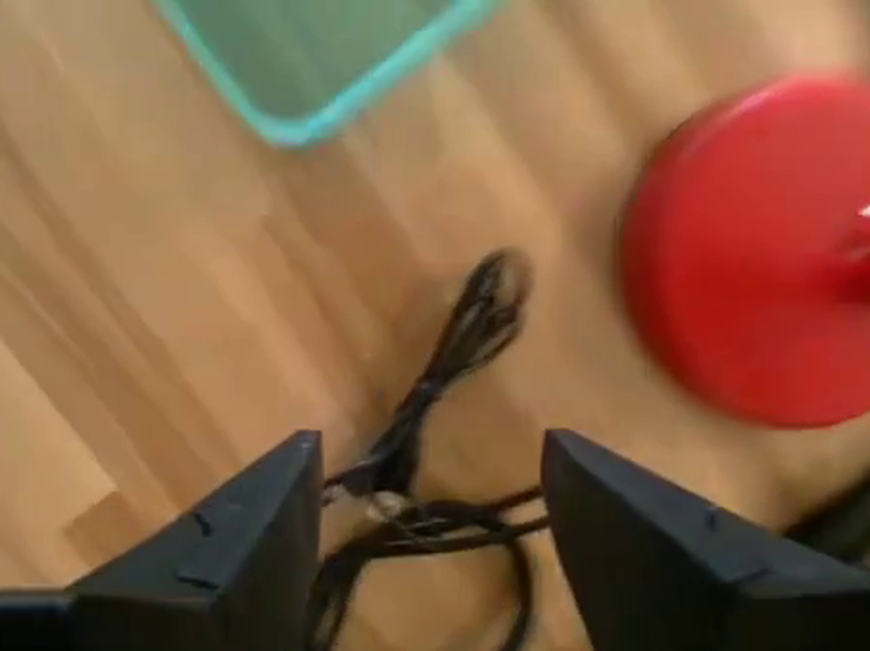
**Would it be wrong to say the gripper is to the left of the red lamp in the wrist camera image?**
no

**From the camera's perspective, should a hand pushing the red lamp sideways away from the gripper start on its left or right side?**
left

